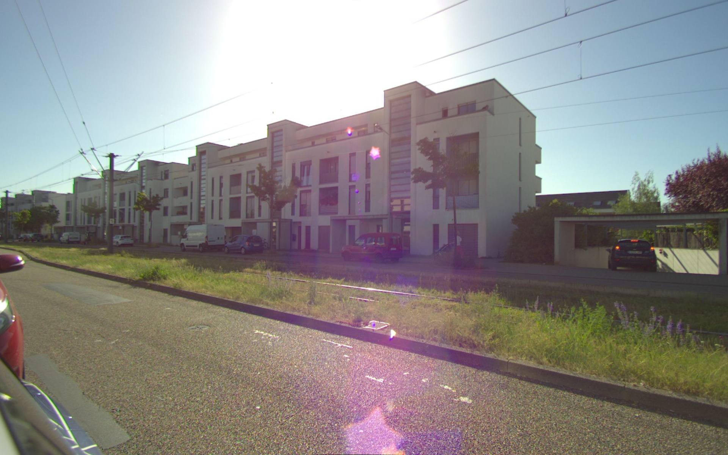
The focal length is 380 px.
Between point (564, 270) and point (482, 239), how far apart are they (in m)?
7.99

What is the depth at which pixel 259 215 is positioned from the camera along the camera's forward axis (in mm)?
41799

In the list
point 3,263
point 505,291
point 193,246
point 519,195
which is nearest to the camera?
point 3,263

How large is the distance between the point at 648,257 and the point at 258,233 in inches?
1358

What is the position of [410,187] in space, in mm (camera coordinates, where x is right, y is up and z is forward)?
(3999, 2897, 29136)

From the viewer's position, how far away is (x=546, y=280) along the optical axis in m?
13.3

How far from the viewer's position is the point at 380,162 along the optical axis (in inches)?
1231

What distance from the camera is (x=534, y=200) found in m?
34.4

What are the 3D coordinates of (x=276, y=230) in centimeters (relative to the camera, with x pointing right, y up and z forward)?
(-745, -35, 3456)

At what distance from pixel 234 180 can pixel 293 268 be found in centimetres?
3287

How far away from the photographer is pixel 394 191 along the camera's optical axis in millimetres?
31591

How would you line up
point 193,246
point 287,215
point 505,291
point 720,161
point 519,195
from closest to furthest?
1. point 505,291
2. point 720,161
3. point 519,195
4. point 193,246
5. point 287,215

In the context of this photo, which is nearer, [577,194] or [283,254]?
[283,254]

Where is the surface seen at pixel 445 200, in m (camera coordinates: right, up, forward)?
(6.32, 1.86, 27.45)

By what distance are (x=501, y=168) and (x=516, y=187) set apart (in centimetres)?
354

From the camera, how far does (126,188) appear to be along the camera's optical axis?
65273mm

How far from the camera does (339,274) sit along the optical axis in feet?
48.8

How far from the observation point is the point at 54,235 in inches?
3079

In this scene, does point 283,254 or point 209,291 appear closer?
point 209,291

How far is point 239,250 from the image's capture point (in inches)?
1208

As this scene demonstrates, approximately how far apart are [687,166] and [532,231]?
14256 mm

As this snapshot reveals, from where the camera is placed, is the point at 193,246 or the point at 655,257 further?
the point at 193,246

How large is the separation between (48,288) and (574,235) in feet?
79.0
